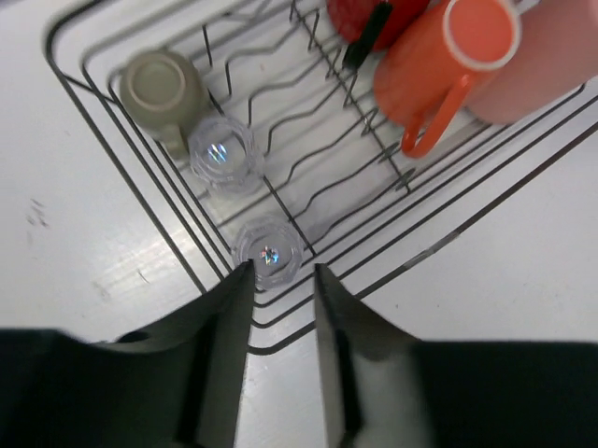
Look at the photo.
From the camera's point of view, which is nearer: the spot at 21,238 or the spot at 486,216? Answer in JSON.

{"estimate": "spot at 21,238"}

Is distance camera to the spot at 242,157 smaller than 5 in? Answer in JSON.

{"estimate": false}

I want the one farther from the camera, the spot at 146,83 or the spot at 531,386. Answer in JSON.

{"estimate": "spot at 146,83"}

